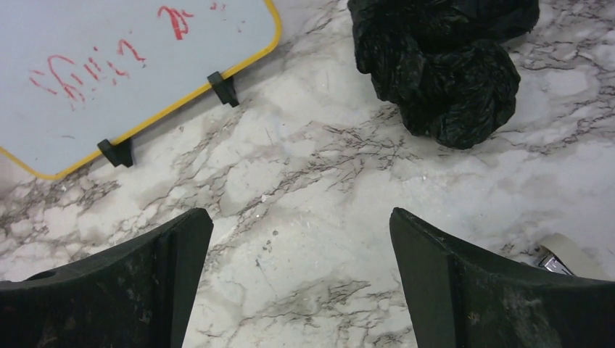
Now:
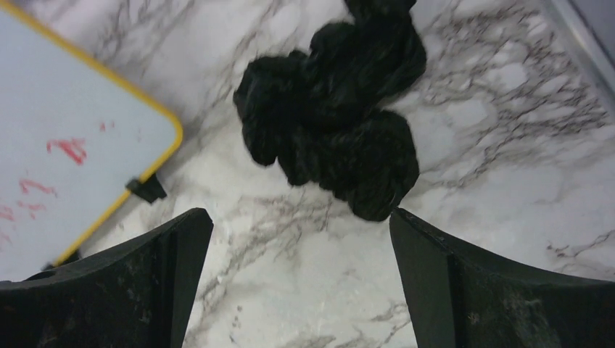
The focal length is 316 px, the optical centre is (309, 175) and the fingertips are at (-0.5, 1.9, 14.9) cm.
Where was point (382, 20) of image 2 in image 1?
out of view
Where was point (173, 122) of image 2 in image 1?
[276, 25]
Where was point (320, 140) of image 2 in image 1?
[424, 53]
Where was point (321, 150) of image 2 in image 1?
[423, 61]
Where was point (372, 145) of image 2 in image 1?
[478, 66]
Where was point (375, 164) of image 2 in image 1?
[475, 85]
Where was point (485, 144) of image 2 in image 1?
[580, 116]
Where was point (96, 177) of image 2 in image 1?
[185, 61]
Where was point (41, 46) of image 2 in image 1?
out of view
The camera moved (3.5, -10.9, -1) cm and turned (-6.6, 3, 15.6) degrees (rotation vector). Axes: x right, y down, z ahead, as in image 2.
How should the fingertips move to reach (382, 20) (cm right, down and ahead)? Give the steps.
Match in image 1: out of view, so can't triangulate
Estimated depth ≈ 22.3 cm
Right of the camera ≈ 5.2 cm
Down from the camera ≈ -11.1 cm
Offset = (right, down, depth) - fingertips = (5.2, -11.1, 22.3) - (-0.5, 1.9, 14.9) = (5.7, -13.0, 7.4) cm
Between the fingers? no
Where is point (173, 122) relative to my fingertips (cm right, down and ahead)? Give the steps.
Match in image 1: (276, 25)
Lens distortion: small
Corrected for the turn = (276, 25) rotated by (6.6, -3, -15.6) degrees = (209, -6)
Shift in y = -6 - 122 = -128 px
Pixels from centre = -6 - 175 = -181 px
Depth = (focal length × move down - pixels from centre × move ahead) / shift = (316 × (-10.9) - (-181) × (-1)) / (-128) = (-3444.4 - 181) / (-128) = -3625.4 / (-128) = 28.3 cm
Right of the camera = (x - centre x) × depth / focal length = (173 - 309) × 28.3 / 316 = -12.2 cm
Down from the camera = (y - centre y) × depth / focal length = (122 - 175) × 28.3 / 316 = -4.7 cm
Offset = (right, down, depth) - fingertips = (-12.2, -4.7, 28.3) - (-0.5, 1.9, 14.9) = (-11.7, -6.6, 13.4) cm
Between the fingers? no
